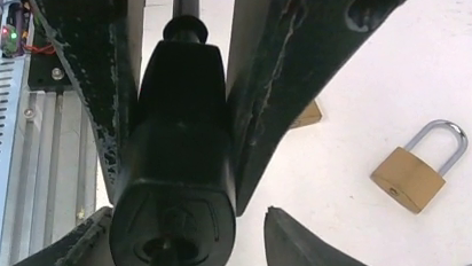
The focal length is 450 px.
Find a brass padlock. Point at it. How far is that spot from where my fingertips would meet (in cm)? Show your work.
Where the fingertips would meet: at (192, 217), depth ≈ 14.9 cm
Brass padlock: at (407, 178), depth ≈ 43.3 cm
Forward = object depth - fingertip depth = 43.3 - 14.9 = 28.4 cm
Right of the fingertips ≈ 20.7 cm
Down from the fingertips ≈ -0.5 cm
Distance = √(forward² + right² + down²) = √(28.4² + 20.7² + (-0.5)²) = 35.1 cm
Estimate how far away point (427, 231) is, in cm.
42.5
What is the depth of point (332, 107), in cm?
49.2
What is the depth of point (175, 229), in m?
0.10
